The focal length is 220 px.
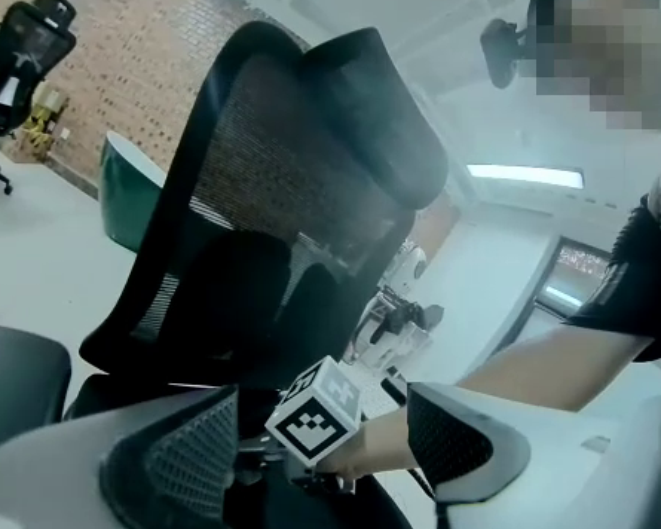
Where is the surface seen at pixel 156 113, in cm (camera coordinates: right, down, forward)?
(-167.3, -150.3, 164.8)

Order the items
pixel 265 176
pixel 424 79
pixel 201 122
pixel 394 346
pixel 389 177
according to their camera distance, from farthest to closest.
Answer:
pixel 394 346 → pixel 424 79 → pixel 389 177 → pixel 265 176 → pixel 201 122

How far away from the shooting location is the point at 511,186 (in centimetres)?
259.2

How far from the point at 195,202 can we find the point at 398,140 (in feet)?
1.24

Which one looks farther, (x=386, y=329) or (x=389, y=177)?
(x=386, y=329)

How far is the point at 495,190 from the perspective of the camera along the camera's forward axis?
9.461 ft

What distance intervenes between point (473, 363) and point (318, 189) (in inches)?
118.11

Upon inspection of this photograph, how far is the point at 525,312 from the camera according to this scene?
7.797 ft

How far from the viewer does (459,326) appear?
2725mm

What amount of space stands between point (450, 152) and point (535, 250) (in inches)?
67.04

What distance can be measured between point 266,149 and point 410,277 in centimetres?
204.2

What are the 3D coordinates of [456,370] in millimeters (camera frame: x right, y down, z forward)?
(1627, 1342, 2475)

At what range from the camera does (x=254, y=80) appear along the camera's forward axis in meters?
0.25

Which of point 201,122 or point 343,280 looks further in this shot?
point 343,280

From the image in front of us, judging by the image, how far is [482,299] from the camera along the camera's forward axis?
8.698ft

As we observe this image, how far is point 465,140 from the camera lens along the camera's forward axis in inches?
96.40

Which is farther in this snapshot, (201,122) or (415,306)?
(415,306)

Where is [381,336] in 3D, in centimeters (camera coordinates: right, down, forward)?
(67.1, 94.9, 283.2)

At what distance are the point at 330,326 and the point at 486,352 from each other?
291.0 cm

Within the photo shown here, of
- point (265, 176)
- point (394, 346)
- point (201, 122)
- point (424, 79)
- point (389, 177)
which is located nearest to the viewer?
point (201, 122)

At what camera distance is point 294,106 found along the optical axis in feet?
0.98

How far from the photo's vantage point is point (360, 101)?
0.34 metres

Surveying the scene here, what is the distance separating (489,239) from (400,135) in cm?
332.9
